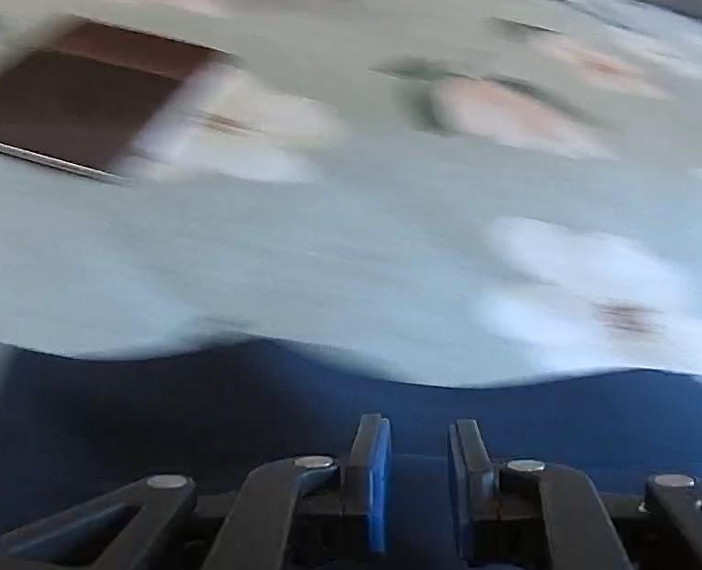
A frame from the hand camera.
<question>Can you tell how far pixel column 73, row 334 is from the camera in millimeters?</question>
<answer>about 304 millimetres</answer>
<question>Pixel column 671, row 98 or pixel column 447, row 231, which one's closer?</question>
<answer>pixel column 447, row 231</answer>
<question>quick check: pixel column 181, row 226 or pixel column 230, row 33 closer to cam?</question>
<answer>pixel column 181, row 226</answer>
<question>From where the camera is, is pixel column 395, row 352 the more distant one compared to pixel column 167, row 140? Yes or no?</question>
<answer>no</answer>
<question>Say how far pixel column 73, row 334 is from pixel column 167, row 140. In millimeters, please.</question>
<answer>about 195 millimetres</answer>
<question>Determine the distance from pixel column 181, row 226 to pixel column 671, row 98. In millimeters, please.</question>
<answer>about 758 millimetres</answer>
